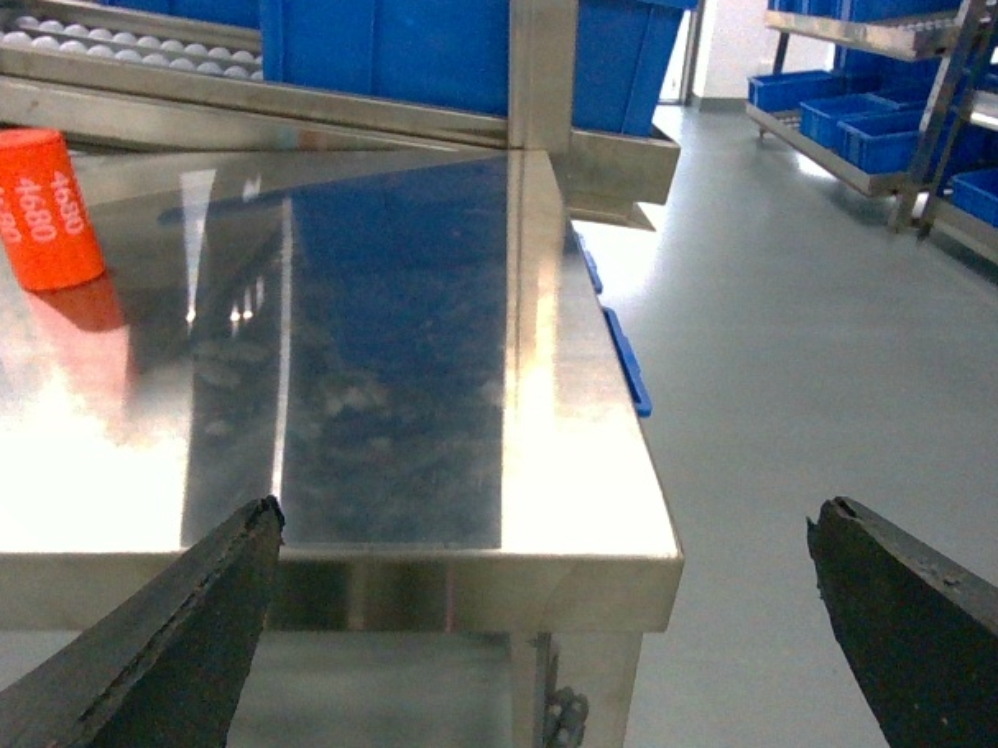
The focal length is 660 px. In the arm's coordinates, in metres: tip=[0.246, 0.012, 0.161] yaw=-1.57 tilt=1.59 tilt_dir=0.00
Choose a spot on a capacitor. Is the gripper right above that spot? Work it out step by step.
Capacitor: at (38, 209)
Going straight down, the gripper lands: below the image
Error right in the image ≈ -0.261 m
Error up in the image ≈ 0.279 m
Image right, in the arm's axes = (cos(yaw), sin(yaw)) = (cos(-1.57), sin(-1.57)) = (0.001, -1.000)
Image up, in the arm's axes = (-sin(yaw), cos(yaw)) = (1.000, 0.001)
Move = error right × image right + error up × image up = -0.261 × (0.001, -1.000) + 0.279 × (1.000, 0.001) = (0.279, 0.261) m
Goal = tip + move = (0.246, 0.012) + (0.279, 0.261) = (0.525, 0.273) m
Length of the move = √(0.279² + 0.261²) = 0.382 m
Lined up (within 0.02 m)? 0.382 ≥ 0.02, so no
